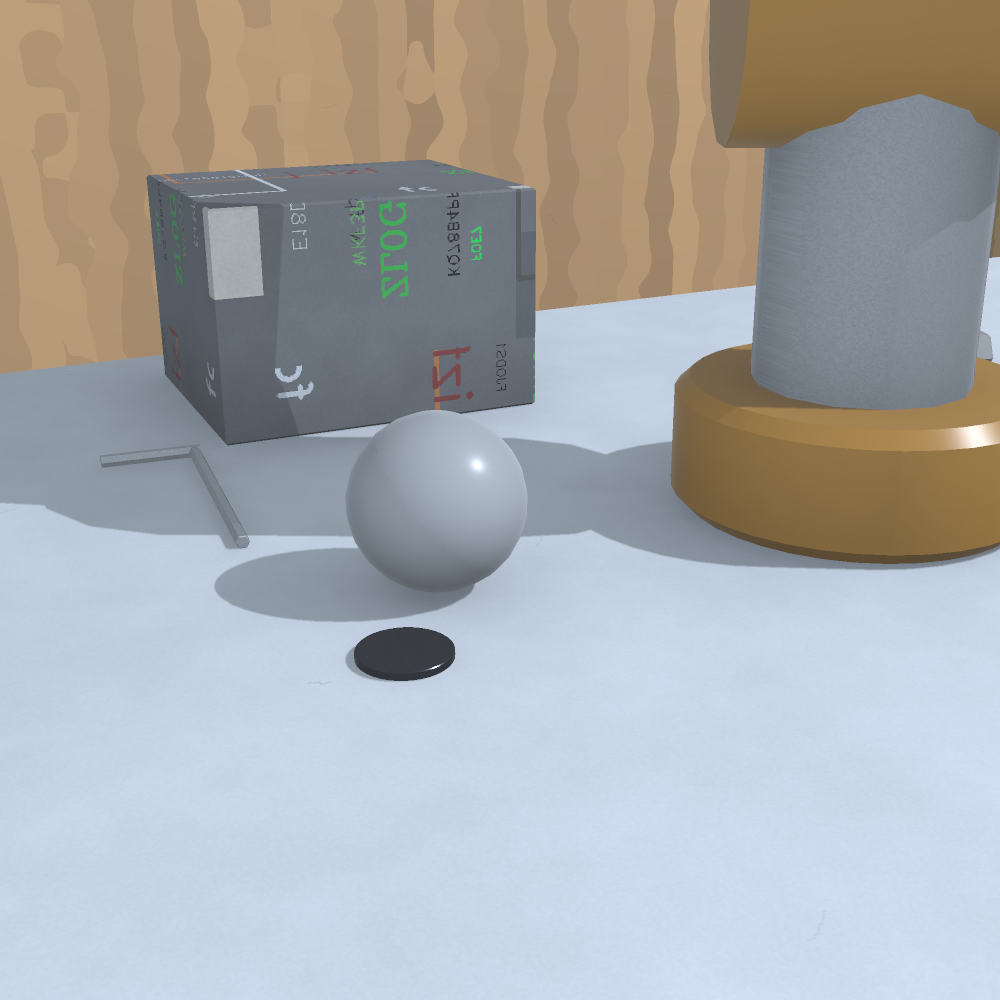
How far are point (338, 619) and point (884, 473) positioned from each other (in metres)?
0.135

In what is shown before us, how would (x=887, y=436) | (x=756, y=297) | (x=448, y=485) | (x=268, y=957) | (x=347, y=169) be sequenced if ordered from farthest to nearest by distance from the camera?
1. (x=347, y=169)
2. (x=756, y=297)
3. (x=887, y=436)
4. (x=448, y=485)
5. (x=268, y=957)

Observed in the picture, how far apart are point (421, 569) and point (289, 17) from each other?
0.641m

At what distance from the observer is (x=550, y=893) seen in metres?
0.212

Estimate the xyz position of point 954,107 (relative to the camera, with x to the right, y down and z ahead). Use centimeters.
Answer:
(10.6, -9.2, 31.3)

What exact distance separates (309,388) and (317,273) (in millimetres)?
37

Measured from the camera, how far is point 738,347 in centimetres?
39.8

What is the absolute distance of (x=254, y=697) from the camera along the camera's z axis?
0.271 m

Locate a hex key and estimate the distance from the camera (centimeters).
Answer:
[203,472], 39.0 centimeters

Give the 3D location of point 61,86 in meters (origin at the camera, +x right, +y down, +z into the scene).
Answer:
(-0.261, -0.246, 0.796)

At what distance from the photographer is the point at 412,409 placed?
0.446 m

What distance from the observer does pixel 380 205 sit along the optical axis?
0.419 meters

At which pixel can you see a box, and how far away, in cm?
(343,294), 42.3 cm

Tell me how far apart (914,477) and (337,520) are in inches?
5.90

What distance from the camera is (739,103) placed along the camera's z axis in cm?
31.4

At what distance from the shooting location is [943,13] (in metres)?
0.297

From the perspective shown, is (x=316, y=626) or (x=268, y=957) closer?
(x=268, y=957)

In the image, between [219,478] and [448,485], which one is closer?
[448,485]

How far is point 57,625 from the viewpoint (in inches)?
11.91
